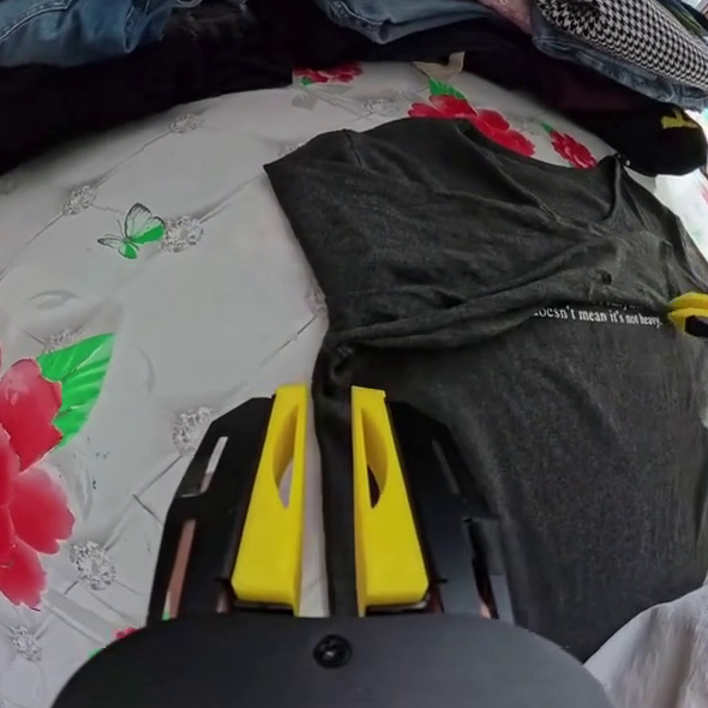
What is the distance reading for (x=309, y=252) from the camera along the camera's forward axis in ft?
0.792

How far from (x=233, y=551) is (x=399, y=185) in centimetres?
28.2

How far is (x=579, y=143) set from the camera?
38.5cm

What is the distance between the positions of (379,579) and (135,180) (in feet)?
1.112

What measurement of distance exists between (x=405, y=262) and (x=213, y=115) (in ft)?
0.832

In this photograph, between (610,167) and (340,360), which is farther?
(610,167)

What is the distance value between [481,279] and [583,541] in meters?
0.233

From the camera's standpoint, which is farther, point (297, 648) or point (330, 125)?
point (330, 125)

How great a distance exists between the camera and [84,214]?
0.743 feet

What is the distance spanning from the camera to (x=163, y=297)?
0.715ft

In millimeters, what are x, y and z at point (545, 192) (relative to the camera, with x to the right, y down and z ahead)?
(209, -180, 318)

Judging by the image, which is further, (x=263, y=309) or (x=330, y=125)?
(x=330, y=125)

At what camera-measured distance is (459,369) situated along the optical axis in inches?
9.27

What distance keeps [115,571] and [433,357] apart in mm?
268

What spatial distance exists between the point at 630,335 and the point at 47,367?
0.519 metres

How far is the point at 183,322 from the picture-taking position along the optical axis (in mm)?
215

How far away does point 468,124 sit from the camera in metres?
0.301

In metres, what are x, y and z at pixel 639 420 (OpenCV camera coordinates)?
(0.278, 0.057, 0.256)

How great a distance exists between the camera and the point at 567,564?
0.207m

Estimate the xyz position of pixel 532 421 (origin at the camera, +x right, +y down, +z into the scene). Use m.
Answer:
(0.137, 0.049, 0.236)

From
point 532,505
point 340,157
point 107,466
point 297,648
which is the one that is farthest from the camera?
point 340,157

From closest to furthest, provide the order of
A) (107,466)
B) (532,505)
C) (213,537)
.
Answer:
(213,537), (107,466), (532,505)

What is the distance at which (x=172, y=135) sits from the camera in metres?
0.265
